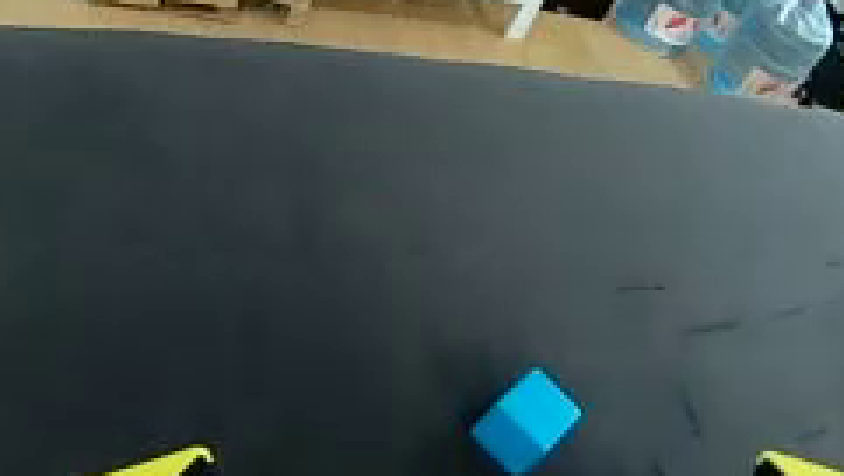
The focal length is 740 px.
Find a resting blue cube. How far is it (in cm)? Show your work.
Location: (537, 414)
Opposite edges: (492, 457), (559, 390)
Size in pixels = √((559 − 492)² + (457 − 390)²) = 95 px
True size ≈ 4.0 cm
Distance = focal length × true size ÷ size in pixels = 740 × 4.0 ÷ 95 = 31.2 cm
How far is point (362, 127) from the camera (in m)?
0.408
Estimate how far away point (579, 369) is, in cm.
35.7
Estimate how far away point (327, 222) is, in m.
0.354
